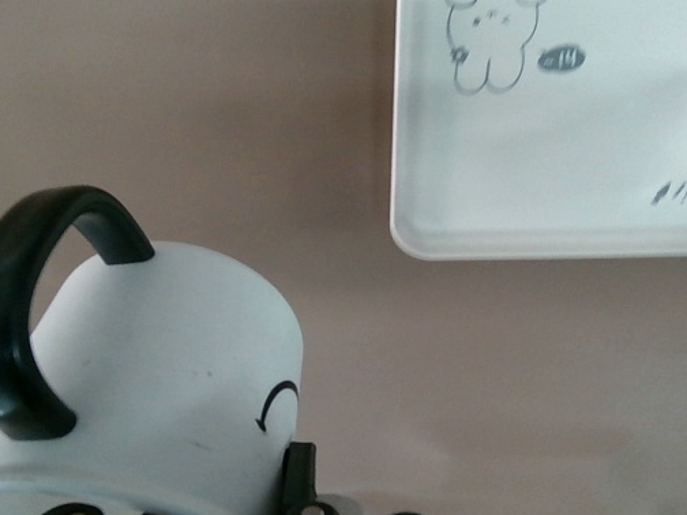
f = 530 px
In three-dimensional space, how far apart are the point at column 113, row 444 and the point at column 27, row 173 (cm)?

32.8 cm

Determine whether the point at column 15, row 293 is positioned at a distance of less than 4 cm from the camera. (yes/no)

No

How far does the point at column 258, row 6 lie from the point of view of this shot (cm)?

31.5 cm

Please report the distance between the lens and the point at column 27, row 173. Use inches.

14.6 in

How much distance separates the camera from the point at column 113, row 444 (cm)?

11.5 cm

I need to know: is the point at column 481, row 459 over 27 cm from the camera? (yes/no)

Yes

